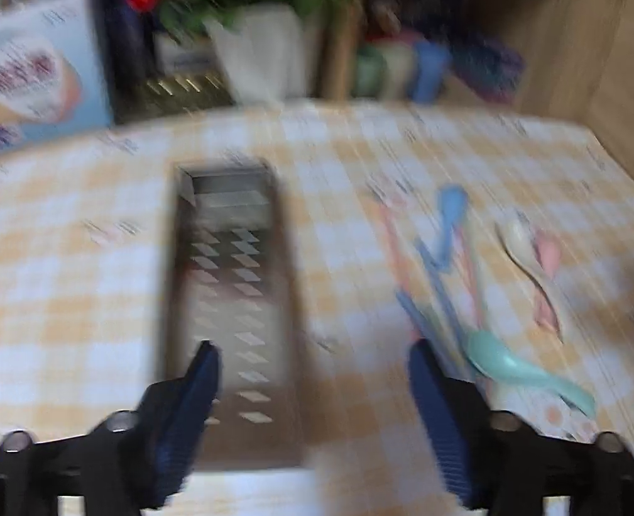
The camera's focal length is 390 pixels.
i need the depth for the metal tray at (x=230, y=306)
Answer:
The metal tray at (x=230, y=306) sits about 0.313 m away.
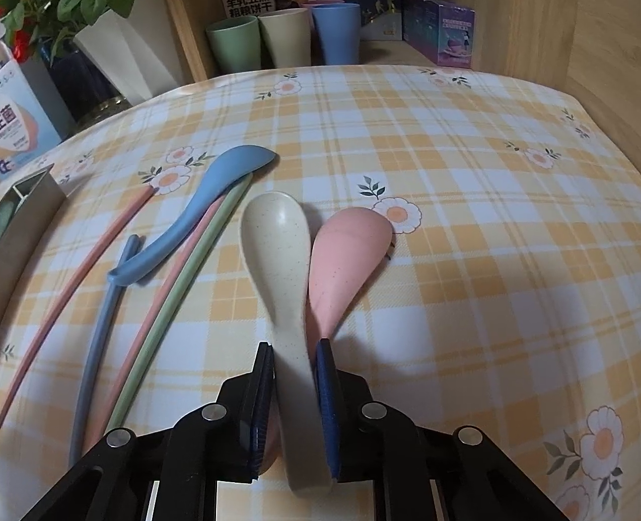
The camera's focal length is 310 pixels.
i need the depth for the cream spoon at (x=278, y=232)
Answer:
The cream spoon at (x=278, y=232) sits about 0.157 m away.
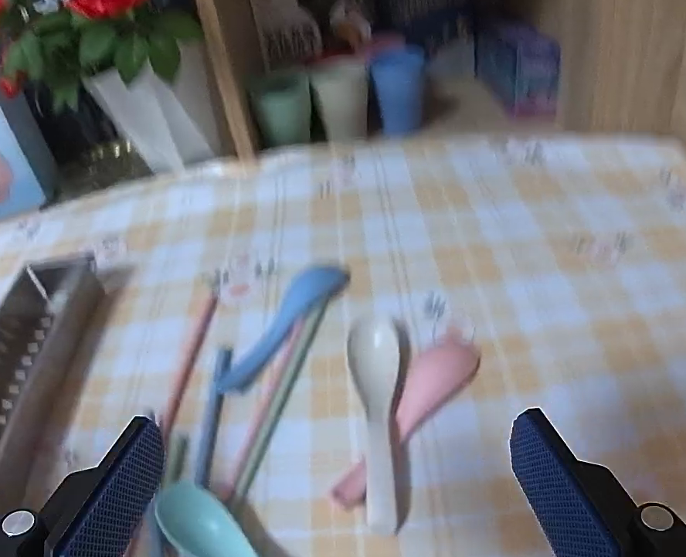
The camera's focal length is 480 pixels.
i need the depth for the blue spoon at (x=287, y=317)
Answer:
The blue spoon at (x=287, y=317) sits about 0.356 m away.
